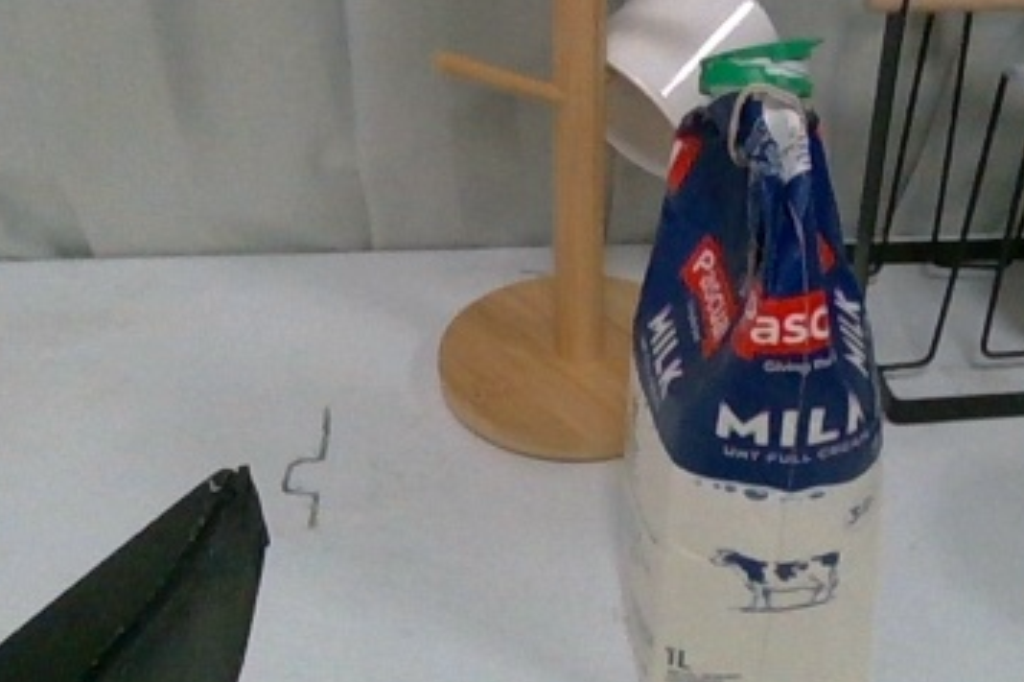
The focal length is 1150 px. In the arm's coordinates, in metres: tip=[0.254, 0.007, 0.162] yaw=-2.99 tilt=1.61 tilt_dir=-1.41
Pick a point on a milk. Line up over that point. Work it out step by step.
Milk: at (752, 398)
Going straight down, the gripper lands: below the picture
Offset right in the picture ≈ 0.034 m
Offset up in the picture ≈ 0.167 m
Picture right, in the arm's axes = (cos(yaw), sin(yaw)) = (cos(-2.99), sin(-2.99)) = (-0.989, -0.151)
Picture up, in the arm's axes = (-sin(yaw), cos(yaw)) = (0.151, -0.989)
Move = offset right · picture right + offset up · picture up = 0.034 · (-0.989, -0.151) + 0.167 · (0.151, -0.989) = (-0.008, -0.170) m
Target = tip + move = (0.254, 0.007) + (-0.008, -0.170) = (0.246, -0.163) m
Distance to move = √((-0.008)² + (-0.170)²) = 0.170 m
Already lined up (within 0.02 m)? 0.170 ≥ 0.02, so no
